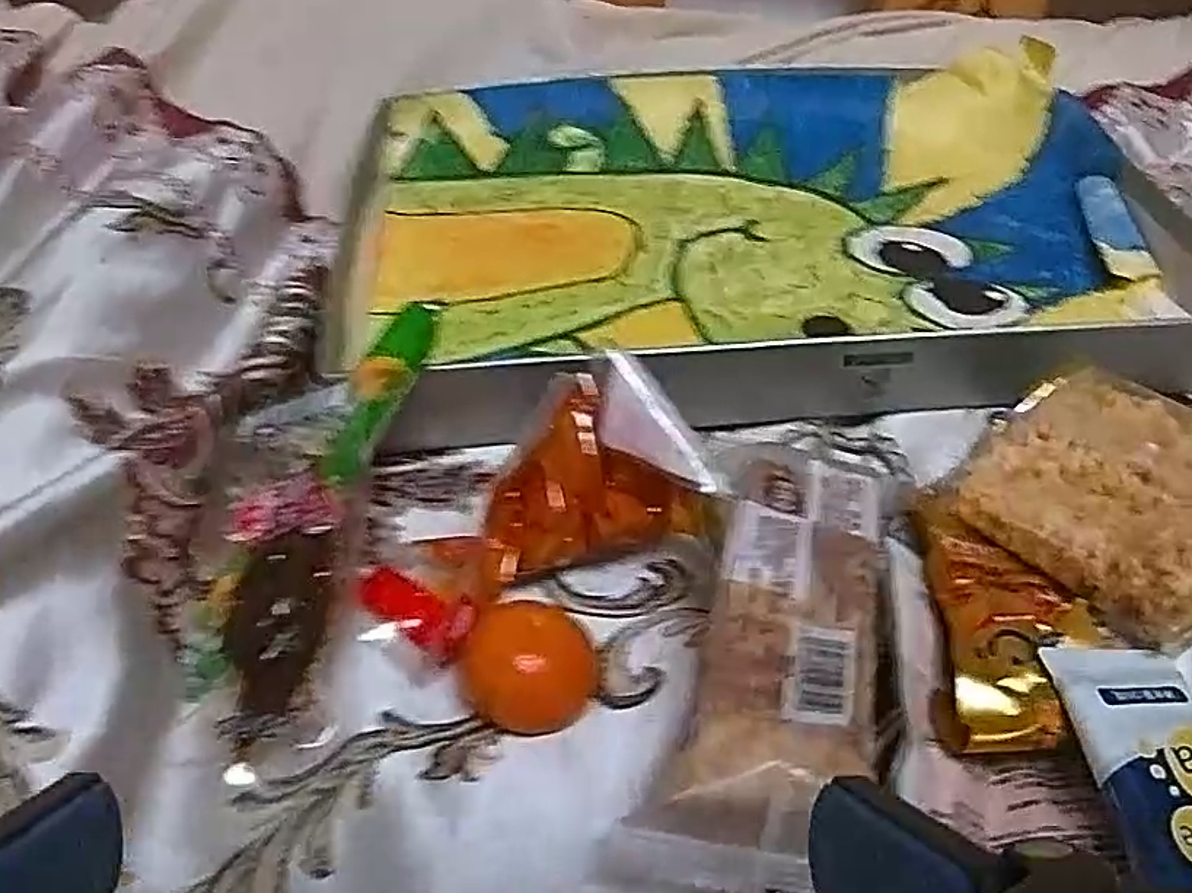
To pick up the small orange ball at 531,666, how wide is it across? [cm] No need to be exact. approx. 3 cm
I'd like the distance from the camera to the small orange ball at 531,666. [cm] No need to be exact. approx. 26 cm
